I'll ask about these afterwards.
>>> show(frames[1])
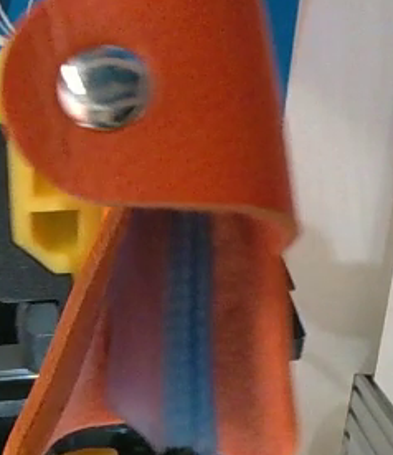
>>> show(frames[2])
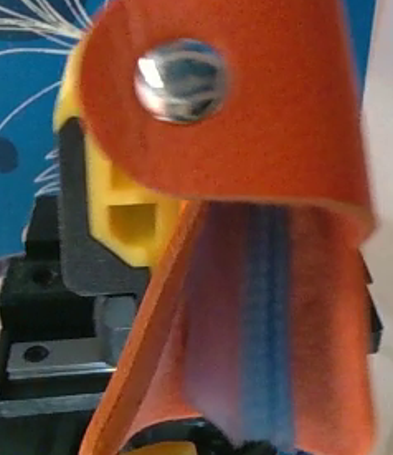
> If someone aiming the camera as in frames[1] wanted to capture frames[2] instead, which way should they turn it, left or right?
left
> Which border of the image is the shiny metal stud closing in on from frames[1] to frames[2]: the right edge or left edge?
right edge
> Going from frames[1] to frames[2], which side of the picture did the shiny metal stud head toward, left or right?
right
